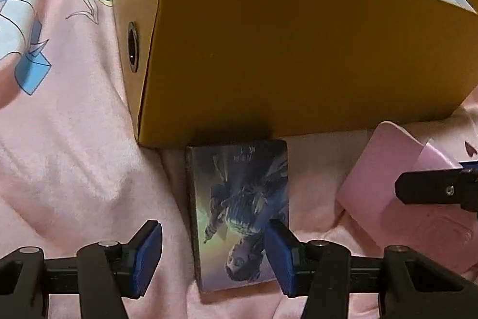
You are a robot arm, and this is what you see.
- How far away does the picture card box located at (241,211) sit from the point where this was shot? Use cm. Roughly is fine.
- about 20 cm
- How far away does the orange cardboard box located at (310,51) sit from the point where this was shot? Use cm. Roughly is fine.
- about 17 cm
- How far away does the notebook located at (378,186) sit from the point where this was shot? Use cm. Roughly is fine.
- about 20 cm
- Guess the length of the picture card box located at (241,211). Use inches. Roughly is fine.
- about 3 in
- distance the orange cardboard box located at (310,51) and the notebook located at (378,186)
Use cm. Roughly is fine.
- about 10 cm
